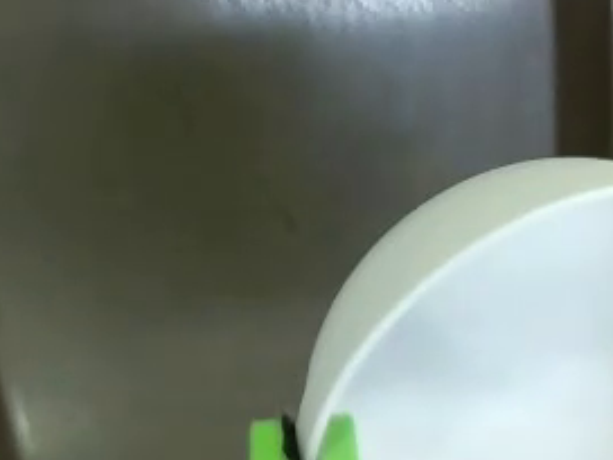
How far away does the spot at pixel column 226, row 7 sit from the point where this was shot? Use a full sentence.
Measured from the camera, the spot at pixel column 226, row 7 is 29.3 cm away.
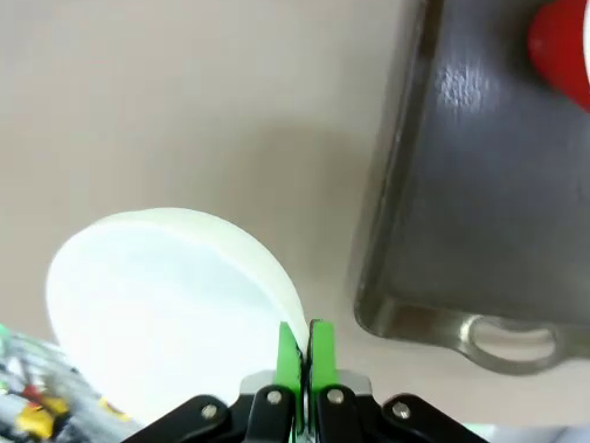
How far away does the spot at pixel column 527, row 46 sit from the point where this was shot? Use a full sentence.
Measured from the camera, the spot at pixel column 527, row 46 is 22.9 cm away.
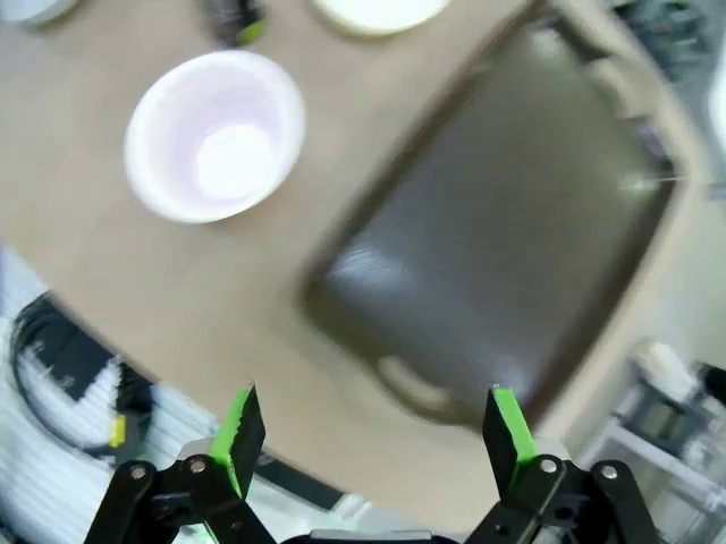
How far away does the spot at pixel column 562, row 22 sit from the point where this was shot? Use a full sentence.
Measured from the camera, the spot at pixel column 562, row 22 is 33.9 cm away.
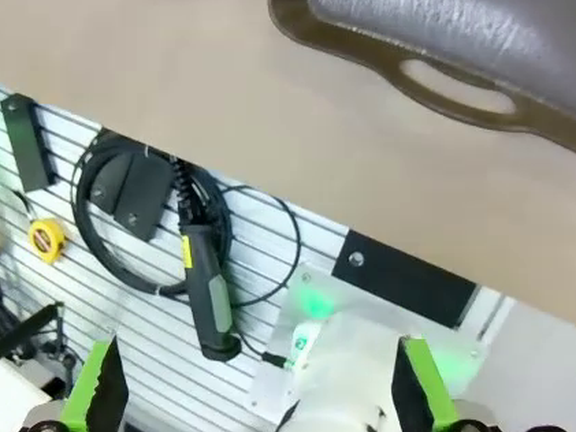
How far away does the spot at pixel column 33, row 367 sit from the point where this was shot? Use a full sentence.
Measured from the camera, the spot at pixel column 33, row 367 is 78.3 cm away.
